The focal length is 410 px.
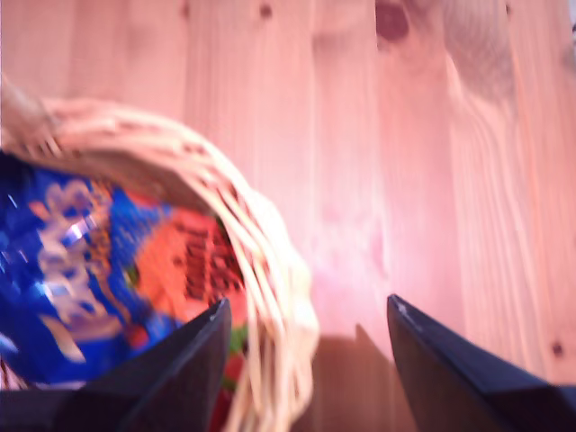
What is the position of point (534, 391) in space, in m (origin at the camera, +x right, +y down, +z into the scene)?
(0.038, 0.027, 0.065)

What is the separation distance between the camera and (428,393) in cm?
9.9

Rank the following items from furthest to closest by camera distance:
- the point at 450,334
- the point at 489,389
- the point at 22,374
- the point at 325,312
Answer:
the point at 325,312
the point at 22,374
the point at 450,334
the point at 489,389

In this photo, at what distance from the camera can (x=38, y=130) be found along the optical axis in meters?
0.167

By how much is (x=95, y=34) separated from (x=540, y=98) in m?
0.319

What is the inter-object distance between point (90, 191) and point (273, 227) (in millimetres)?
78

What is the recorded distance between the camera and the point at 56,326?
0.152m

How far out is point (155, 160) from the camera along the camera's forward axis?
16.0 cm

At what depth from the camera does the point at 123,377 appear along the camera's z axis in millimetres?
85

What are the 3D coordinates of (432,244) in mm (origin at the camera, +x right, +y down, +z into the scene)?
(86, 15, 254)

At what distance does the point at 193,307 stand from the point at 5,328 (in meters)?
0.067

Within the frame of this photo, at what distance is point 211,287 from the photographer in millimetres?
170

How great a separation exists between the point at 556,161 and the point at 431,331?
212 millimetres

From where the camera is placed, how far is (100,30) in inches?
12.22

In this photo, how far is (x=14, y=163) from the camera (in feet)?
0.544

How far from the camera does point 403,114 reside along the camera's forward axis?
273 mm

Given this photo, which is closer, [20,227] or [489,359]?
[489,359]

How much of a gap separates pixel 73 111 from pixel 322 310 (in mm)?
170

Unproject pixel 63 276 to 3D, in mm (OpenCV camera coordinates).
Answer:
(-88, 21, 156)

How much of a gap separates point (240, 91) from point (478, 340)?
223 mm

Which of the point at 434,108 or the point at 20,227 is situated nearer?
the point at 20,227

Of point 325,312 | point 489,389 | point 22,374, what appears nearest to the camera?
point 489,389

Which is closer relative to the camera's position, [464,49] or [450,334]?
[450,334]
